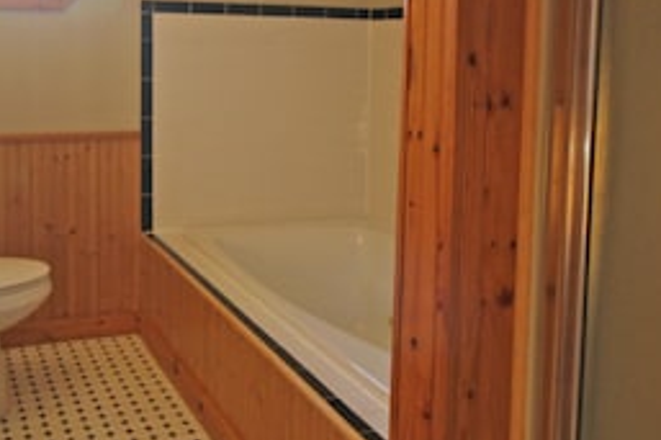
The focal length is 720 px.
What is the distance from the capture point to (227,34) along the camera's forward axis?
9.70 feet

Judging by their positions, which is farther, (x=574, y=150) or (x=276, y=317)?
(x=276, y=317)

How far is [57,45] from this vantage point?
2.69 metres

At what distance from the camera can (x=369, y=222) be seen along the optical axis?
10.7 feet

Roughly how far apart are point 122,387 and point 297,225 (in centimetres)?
100

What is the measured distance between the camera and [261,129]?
307cm

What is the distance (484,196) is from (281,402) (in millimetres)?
850

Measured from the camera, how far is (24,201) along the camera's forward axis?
2724 millimetres

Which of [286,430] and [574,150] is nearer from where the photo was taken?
[574,150]

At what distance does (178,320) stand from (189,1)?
1.31m

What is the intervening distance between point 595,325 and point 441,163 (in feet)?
1.15

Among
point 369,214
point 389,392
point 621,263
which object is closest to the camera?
point 621,263

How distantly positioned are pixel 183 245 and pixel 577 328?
1.76 metres

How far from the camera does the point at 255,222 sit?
3114 millimetres

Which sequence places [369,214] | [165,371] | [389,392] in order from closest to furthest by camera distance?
[389,392], [165,371], [369,214]

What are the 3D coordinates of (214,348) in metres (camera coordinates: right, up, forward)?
(-0.36, -0.38, 2.22)

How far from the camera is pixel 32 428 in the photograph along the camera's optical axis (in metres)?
2.20

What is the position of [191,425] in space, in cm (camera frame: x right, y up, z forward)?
(-45, -63, 231)

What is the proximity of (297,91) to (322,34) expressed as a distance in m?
0.28

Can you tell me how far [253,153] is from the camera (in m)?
3.08

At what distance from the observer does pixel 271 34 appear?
3040 millimetres

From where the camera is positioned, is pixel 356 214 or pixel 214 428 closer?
pixel 214 428

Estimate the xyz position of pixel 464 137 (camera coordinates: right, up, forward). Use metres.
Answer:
(0.20, 0.14, 1.18)
